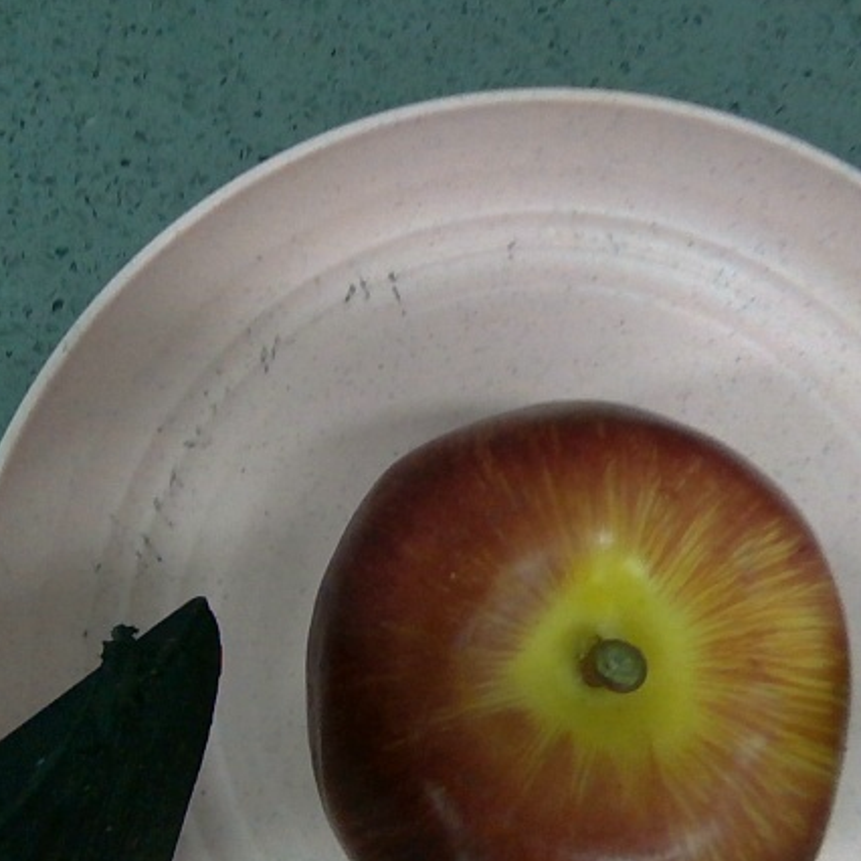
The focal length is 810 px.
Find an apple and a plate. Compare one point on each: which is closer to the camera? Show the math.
Apple: at (581, 643), depth ≈ 9.4 cm
Plate: at (449, 261), depth ≈ 17.1 cm
Comparison: 9.4 < 17.1
Closer: apple
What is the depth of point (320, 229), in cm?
16.1
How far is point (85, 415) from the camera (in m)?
0.147
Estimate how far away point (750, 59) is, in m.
0.203
